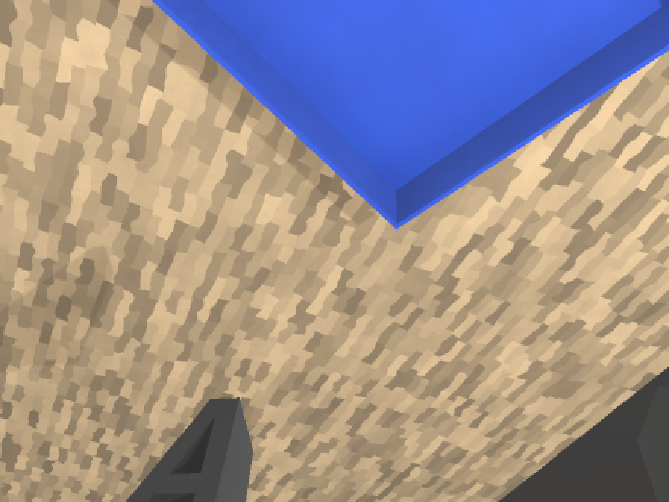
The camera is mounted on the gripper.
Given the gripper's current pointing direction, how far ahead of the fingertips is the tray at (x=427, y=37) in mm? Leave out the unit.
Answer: 288
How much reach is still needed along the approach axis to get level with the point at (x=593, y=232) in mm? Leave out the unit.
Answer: 296
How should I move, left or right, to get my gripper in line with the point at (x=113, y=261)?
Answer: left
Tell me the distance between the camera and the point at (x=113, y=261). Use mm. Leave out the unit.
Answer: 475
